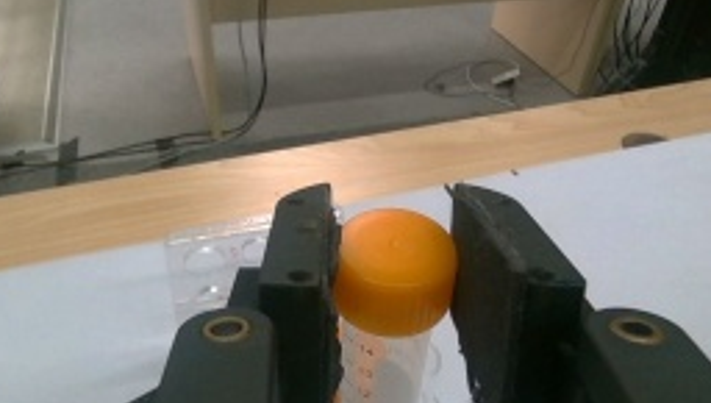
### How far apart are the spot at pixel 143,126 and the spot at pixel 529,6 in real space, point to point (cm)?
A string stretched from the spot at pixel 143,126 to the spot at pixel 529,6 would measure 134.3 centimetres.

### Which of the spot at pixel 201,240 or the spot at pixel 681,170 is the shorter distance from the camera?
In this photo, of the spot at pixel 201,240 and the spot at pixel 681,170, the one closer to the camera is the spot at pixel 201,240.

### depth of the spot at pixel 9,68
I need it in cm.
The scene depth at the spot at pixel 9,68 is 193.9 centimetres.

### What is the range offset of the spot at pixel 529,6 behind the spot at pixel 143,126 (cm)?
Relative to the spot at pixel 143,126, the spot at pixel 529,6 is further back by 40.3 centimetres.

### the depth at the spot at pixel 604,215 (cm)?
The distance from the camera to the spot at pixel 604,215 is 39.5 centimetres.

